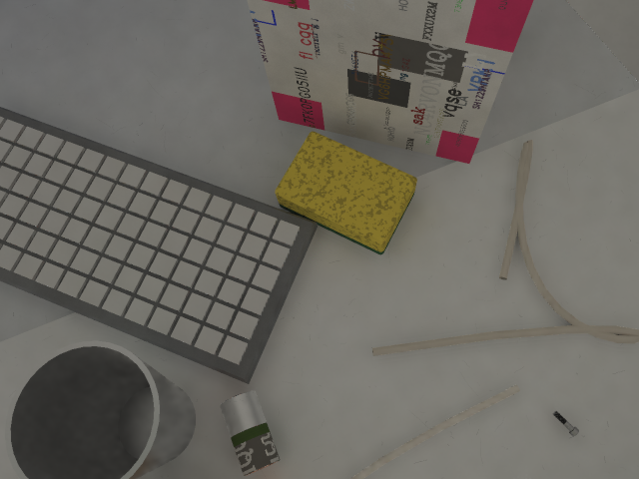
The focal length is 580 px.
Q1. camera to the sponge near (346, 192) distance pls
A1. About 0.44 metres from the camera.

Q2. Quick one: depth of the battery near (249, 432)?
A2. It's 0.39 metres away.

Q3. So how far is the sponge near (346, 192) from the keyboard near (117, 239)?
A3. About 0.18 metres apart.

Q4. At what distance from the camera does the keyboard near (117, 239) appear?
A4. Somewhere near 0.45 metres.

